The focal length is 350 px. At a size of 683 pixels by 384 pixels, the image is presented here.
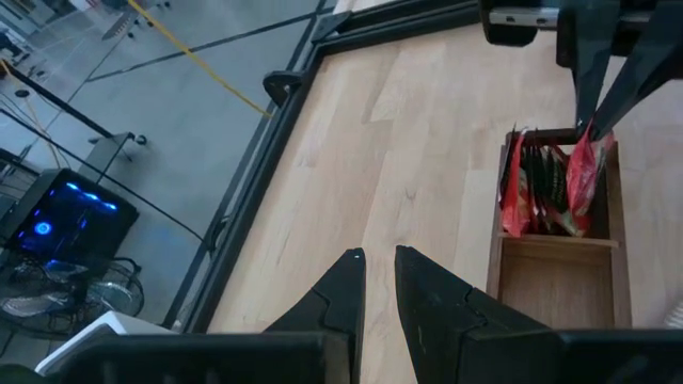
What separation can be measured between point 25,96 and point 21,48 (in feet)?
7.05

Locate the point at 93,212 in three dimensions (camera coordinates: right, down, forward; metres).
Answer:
(-1.460, 0.099, 1.990)

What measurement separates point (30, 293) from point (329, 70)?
7.284ft

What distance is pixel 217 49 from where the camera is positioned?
9.873 ft

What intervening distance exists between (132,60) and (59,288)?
258.7 centimetres

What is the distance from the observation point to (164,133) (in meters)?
2.58

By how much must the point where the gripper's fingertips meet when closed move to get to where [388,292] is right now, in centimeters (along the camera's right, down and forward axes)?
(3.0, 6.8, 20.1)

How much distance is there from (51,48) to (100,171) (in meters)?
2.39

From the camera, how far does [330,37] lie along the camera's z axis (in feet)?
1.81

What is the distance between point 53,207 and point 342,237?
2151mm

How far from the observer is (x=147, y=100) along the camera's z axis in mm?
3009

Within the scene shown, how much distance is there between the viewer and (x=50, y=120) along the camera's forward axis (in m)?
2.76

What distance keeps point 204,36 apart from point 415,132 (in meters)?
3.55

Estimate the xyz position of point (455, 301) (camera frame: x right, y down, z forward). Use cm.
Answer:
(2.2, 2.1, 6.9)

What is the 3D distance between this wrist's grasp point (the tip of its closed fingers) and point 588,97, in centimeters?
16.9

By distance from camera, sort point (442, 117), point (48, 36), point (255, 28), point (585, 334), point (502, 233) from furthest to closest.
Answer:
point (48, 36) → point (255, 28) → point (442, 117) → point (502, 233) → point (585, 334)

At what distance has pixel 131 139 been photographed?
270.3cm

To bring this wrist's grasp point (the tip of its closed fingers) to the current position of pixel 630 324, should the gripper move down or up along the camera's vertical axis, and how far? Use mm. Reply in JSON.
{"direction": "down", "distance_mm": 56}

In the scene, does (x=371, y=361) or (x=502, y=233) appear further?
(x=371, y=361)

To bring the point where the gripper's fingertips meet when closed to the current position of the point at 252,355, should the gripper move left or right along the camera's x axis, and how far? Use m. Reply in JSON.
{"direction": "left", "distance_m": 0.020}

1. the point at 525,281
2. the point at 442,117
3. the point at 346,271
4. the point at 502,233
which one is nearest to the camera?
the point at 346,271

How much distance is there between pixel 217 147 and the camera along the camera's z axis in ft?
7.22

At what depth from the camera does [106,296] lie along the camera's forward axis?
177.5 cm

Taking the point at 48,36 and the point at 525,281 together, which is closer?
the point at 525,281

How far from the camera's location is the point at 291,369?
37 millimetres

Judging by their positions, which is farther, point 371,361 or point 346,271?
point 371,361

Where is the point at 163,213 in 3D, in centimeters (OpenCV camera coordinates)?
(-107.7, 10.8, 205.2)
